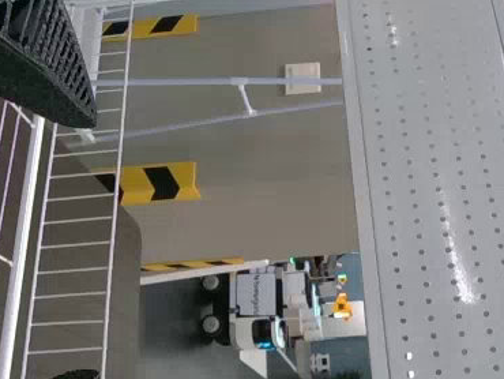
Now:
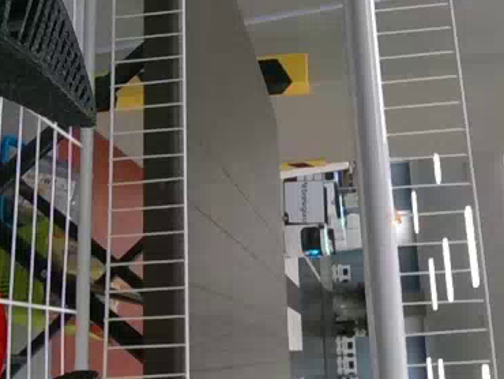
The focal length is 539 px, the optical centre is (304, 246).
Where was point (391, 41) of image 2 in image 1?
hidden
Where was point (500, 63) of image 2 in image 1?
hidden
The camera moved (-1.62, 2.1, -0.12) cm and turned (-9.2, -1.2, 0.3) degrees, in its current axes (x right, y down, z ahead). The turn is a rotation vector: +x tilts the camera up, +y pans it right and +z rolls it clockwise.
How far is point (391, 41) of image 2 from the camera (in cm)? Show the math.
Same point in image 1: hidden, so can't triangulate
Depth by eye ≈ 163.3 cm
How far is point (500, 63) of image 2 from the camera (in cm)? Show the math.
Same point in image 1: hidden, so can't triangulate
Depth by eye ≈ 162.6 cm
